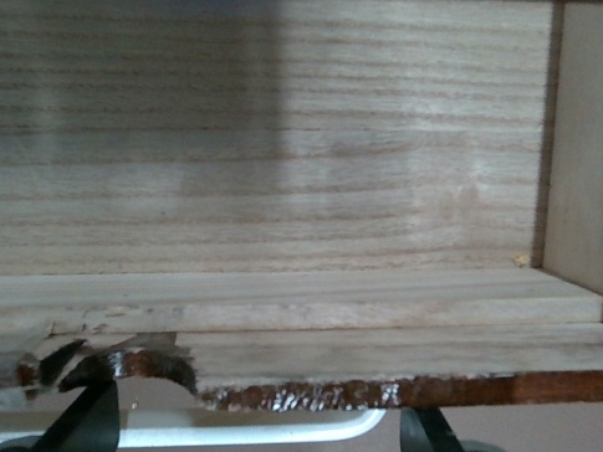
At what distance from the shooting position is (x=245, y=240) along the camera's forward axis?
18.8 cm

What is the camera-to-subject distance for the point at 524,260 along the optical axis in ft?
0.650

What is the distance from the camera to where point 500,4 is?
0.179 meters

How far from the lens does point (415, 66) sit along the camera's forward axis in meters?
0.182

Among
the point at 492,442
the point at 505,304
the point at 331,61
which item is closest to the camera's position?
the point at 505,304

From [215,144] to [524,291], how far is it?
12.2cm

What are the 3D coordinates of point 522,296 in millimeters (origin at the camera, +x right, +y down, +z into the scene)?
(74, 23, 162)

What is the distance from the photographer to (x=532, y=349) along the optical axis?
0.444 ft

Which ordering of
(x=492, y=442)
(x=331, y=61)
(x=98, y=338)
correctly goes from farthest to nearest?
(x=492, y=442)
(x=331, y=61)
(x=98, y=338)

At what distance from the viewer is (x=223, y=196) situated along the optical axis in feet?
0.603

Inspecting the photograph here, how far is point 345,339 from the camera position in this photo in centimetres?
13.9

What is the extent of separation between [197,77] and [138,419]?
0.125m

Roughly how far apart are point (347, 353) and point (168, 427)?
0.082 m

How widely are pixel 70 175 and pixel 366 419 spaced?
0.143m

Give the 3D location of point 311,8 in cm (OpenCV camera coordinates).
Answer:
(0.4, -7.9, 17.4)

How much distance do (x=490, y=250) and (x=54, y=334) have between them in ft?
0.527

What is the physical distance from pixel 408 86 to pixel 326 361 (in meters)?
0.111

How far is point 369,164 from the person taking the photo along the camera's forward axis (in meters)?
0.187

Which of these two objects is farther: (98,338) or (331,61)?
(331,61)

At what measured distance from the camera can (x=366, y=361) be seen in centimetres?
12.5

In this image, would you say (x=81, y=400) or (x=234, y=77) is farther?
(x=234, y=77)

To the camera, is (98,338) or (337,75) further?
(337,75)

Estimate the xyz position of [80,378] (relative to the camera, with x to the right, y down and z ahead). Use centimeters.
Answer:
(-5.5, 3.8, 11.8)
